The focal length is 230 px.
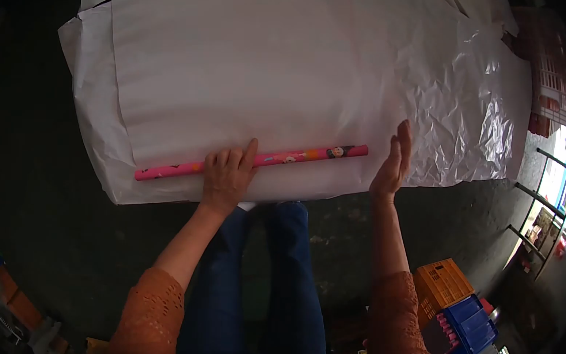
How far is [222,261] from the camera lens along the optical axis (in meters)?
0.58

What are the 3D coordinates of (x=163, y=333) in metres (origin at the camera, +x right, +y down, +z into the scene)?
(-0.149, 0.207, 0.208)

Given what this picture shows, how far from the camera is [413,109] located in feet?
1.33

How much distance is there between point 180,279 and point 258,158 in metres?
0.25

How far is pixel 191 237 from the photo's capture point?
34.2 centimetres

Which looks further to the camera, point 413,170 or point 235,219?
point 235,219

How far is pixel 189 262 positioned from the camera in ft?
1.06

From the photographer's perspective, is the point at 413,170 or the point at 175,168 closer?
the point at 175,168

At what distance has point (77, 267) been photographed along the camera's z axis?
1.02 metres

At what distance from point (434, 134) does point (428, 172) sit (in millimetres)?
94

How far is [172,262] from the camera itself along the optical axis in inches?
11.96

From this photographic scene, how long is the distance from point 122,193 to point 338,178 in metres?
0.48

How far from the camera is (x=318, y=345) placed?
0.45 metres

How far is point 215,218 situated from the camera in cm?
38.0

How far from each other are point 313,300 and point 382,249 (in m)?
0.30

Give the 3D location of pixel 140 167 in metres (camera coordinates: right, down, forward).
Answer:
(-0.288, -0.020, 0.389)

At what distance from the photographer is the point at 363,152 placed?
1.345ft

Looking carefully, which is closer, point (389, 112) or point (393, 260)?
point (393, 260)

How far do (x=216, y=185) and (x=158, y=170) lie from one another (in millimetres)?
126

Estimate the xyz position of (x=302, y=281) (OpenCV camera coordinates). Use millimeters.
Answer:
(61, 294, 583)

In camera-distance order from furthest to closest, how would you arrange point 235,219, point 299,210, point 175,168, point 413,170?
1. point 299,210
2. point 235,219
3. point 413,170
4. point 175,168

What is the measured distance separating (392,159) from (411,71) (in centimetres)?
20.7

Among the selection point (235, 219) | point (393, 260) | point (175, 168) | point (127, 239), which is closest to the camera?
point (393, 260)
